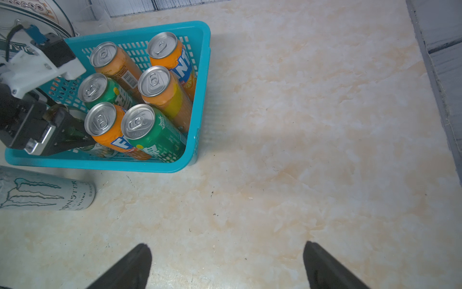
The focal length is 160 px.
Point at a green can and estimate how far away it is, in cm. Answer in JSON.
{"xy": [150, 131], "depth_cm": 22.6}
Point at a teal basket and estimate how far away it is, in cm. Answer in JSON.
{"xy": [191, 32], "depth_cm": 29.5}
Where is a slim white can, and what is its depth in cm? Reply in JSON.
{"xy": [61, 199], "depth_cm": 28.7}
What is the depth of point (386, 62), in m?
0.31
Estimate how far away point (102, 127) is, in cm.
24.1
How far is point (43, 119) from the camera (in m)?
0.23
